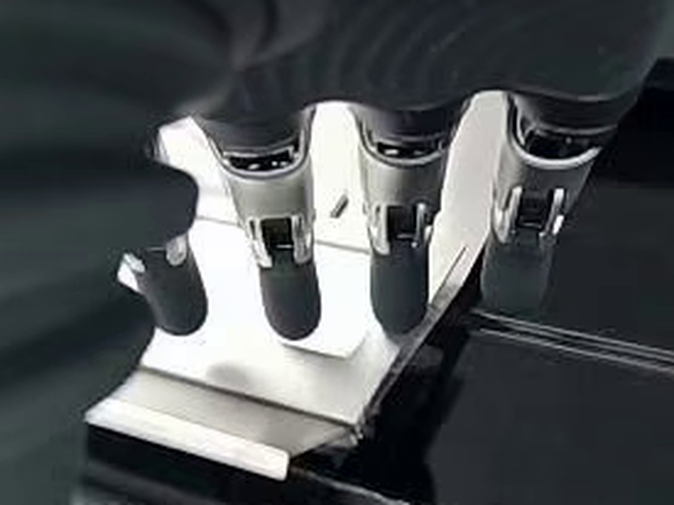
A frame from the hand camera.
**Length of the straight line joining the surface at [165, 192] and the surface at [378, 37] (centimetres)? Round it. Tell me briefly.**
Taking depth into account, the surface at [165, 192] and the surface at [378, 37] are 3 cm apart.

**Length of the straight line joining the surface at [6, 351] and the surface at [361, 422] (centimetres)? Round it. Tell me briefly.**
Taking depth into account, the surface at [6, 351] and the surface at [361, 422] are 14 cm apart.

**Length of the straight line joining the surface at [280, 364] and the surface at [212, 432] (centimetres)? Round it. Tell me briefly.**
Taking depth into account, the surface at [280, 364] and the surface at [212, 432] are 3 cm apart.

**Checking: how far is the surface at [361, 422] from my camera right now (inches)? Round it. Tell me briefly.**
From the viewpoint of this photo, the surface at [361, 422] is 7 in away.

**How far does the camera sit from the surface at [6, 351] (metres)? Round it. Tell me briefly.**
The camera is separated from the surface at [6, 351] by 0.06 m.

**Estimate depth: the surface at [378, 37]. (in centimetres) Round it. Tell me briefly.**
Along the camera's viewing axis, the surface at [378, 37] is 8 cm out.

